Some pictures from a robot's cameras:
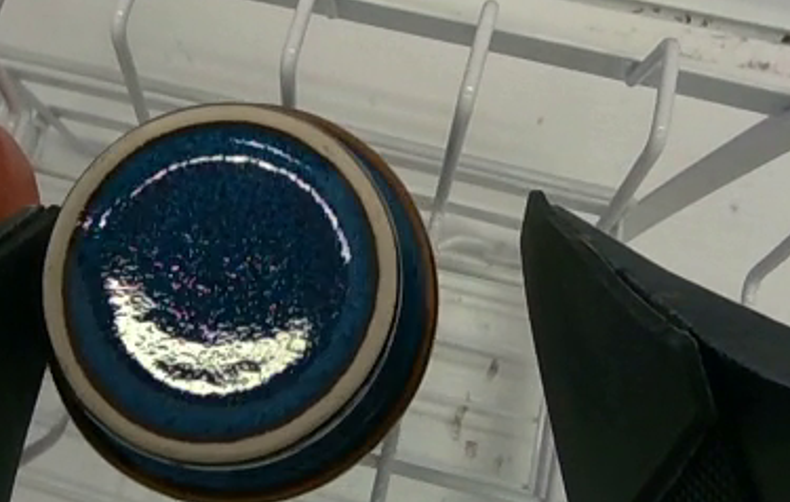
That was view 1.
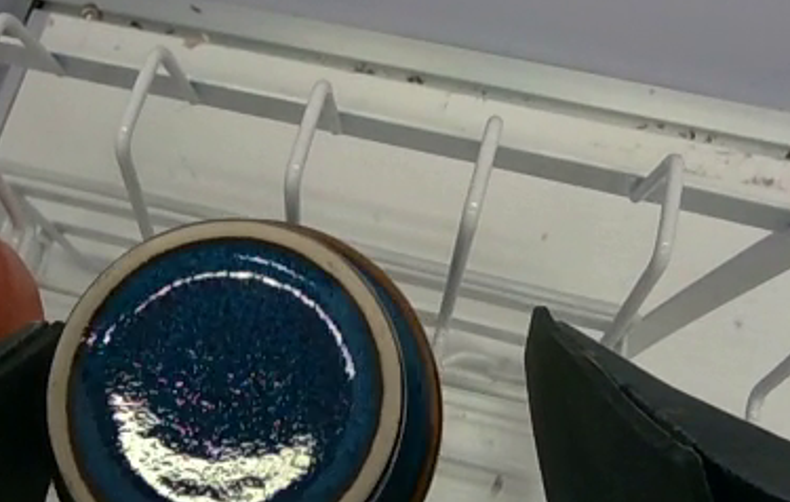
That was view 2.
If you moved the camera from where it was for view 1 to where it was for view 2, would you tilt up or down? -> Up.
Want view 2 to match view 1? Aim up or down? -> Down.
